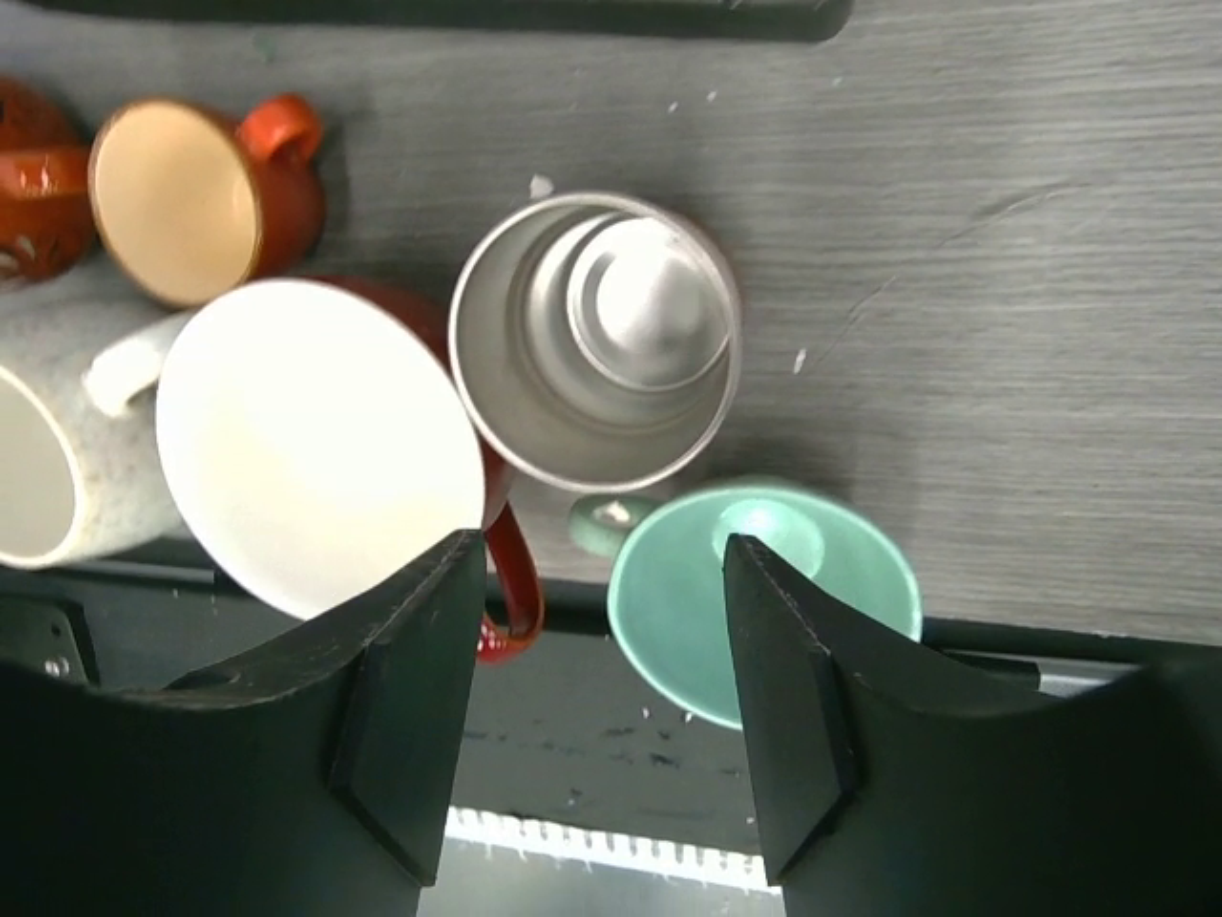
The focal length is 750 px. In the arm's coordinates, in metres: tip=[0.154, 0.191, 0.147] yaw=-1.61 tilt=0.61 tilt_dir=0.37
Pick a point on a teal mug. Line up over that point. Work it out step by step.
Teal mug: at (669, 545)
Where the gripper would land: (659, 461)
Offset right in the picture ≈ -0.005 m
Offset up in the picture ≈ -0.043 m
Picture right, in the arm's axes = (cos(yaw), sin(yaw)) = (cos(-1.61), sin(-1.61)) = (-0.039, -0.999)
Picture up, in the arm's axes = (-sin(yaw), cos(yaw)) = (0.999, -0.039)
Move = offset right · picture right + offset up · picture up = -0.005 · (-0.039, -0.999) + (-0.043) · (0.999, -0.039) = (-0.043, 0.007) m
Goal = tip + move = (0.154, 0.191) + (-0.043, 0.007) = (0.111, 0.198) m
Distance to move = √((-0.043)² + 0.007²) = 0.044 m
Lined up before the move (within 0.02 m)? 0.044 ≥ 0.02, so no
